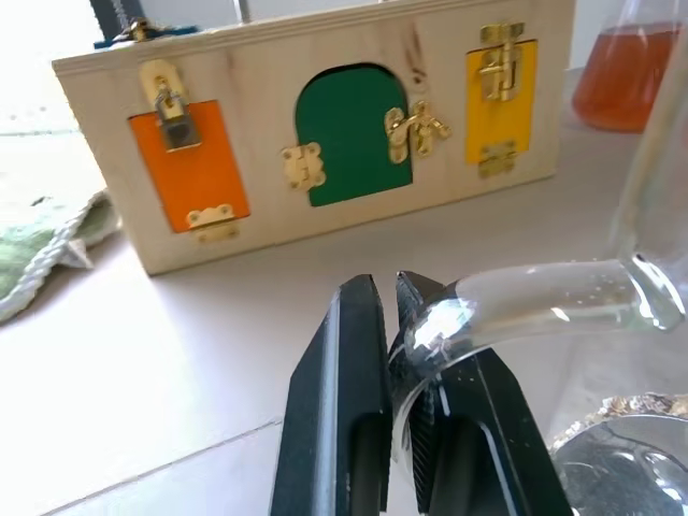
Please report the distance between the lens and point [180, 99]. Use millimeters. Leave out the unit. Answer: 218
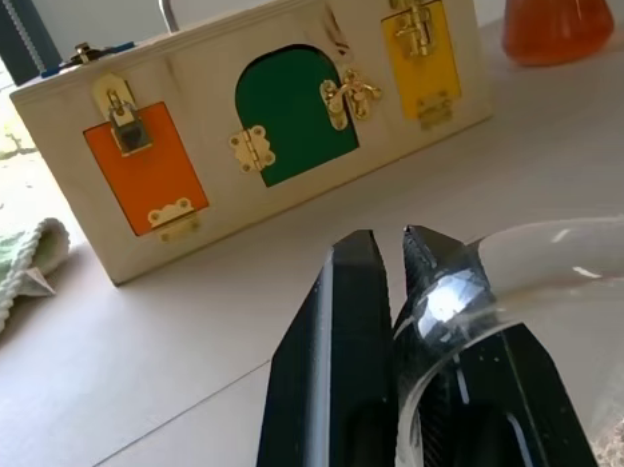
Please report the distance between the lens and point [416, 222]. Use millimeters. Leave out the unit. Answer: 285
